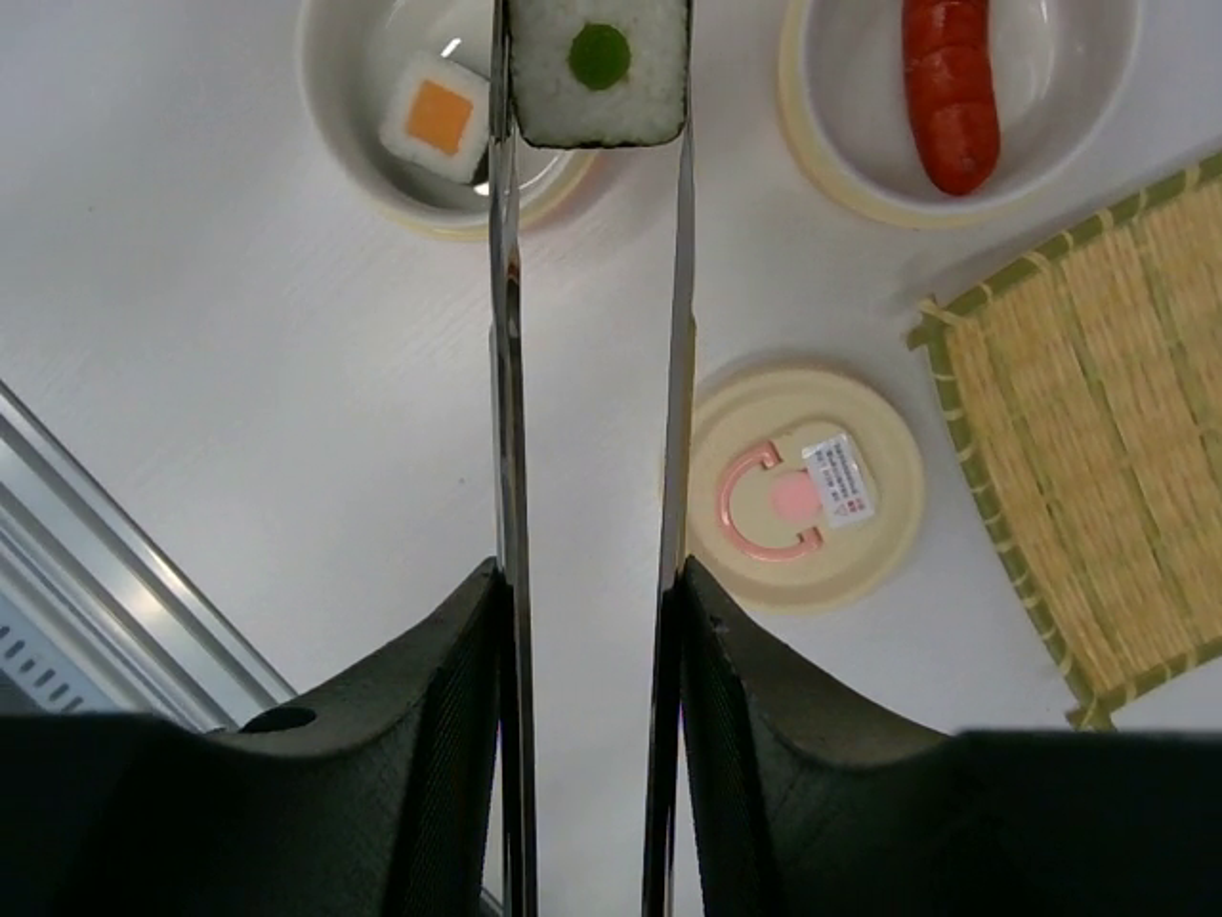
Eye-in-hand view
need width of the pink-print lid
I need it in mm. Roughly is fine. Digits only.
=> 102
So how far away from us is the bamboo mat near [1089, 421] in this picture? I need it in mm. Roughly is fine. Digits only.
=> 319
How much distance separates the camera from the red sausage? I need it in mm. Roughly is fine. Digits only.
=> 253
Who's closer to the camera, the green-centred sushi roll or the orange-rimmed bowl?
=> green-centred sushi roll
